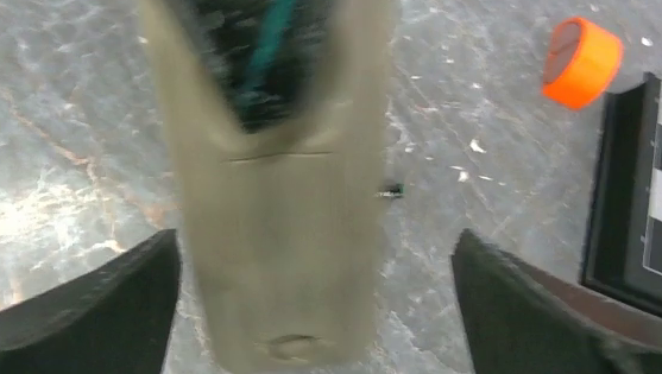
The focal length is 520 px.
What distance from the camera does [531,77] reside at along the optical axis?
38.5cm

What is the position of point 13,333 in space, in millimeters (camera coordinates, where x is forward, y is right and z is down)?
(75, -47, 22)

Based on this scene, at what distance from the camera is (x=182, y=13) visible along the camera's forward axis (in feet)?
0.27

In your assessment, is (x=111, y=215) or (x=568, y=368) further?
(x=111, y=215)

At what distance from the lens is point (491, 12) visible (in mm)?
389

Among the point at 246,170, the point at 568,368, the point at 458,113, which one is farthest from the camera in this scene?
the point at 458,113

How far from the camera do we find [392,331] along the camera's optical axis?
1.014 ft

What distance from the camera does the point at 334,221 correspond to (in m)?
0.12

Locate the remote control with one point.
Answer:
[278, 251]

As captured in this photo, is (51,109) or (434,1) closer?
(51,109)

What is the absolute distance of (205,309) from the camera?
130 millimetres

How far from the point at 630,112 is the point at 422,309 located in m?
0.21

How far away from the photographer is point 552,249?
0.35 m

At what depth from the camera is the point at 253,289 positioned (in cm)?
12.6

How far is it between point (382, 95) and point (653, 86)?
0.34 m

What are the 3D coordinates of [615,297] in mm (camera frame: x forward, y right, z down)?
(347, 191, 74)

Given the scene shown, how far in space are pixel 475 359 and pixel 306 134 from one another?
0.07m

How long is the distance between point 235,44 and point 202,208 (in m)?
0.04
